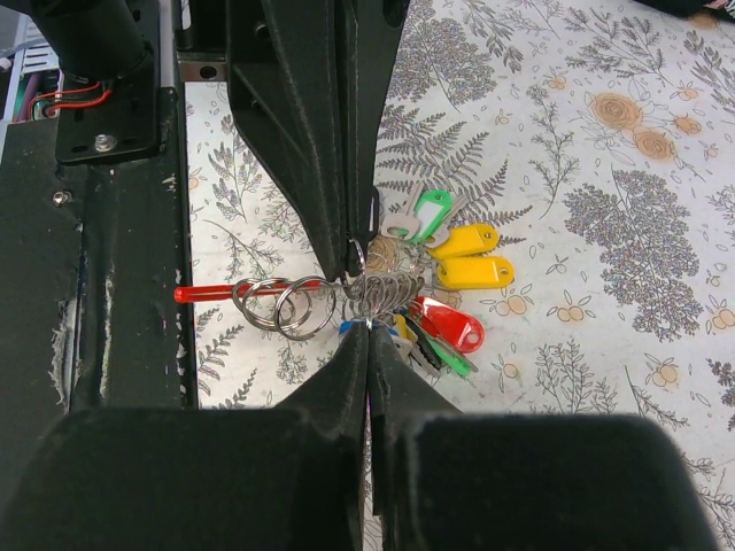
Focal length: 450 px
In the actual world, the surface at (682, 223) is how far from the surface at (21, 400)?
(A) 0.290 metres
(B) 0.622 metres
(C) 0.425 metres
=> C
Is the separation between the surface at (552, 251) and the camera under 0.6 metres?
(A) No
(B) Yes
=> B
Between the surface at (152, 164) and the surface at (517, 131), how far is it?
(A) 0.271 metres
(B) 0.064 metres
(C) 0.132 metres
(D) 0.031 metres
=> A
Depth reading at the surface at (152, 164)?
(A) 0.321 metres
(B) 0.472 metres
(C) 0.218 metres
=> A
